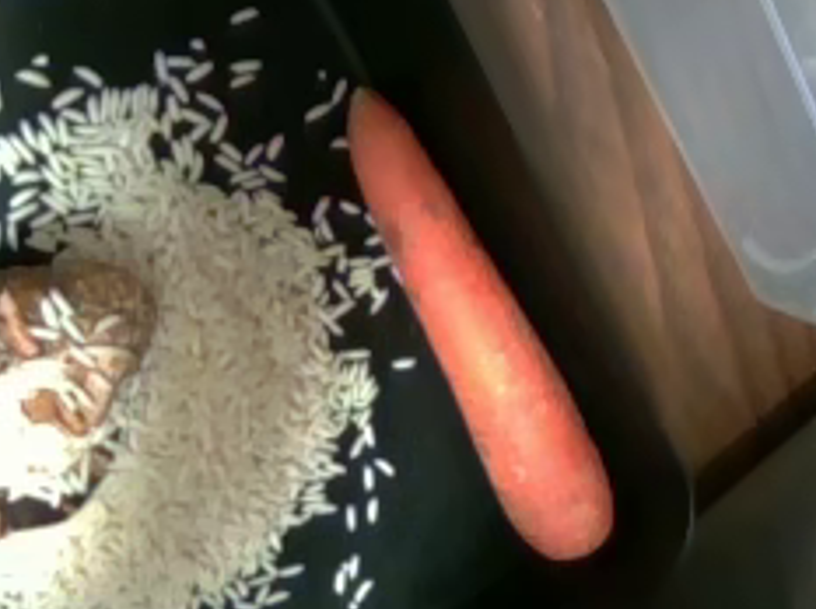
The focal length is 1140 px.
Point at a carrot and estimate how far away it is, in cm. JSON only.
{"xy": [527, 425], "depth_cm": 28.9}
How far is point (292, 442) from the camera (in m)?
0.28
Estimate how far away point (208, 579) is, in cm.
28.4
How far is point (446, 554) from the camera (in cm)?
31.8
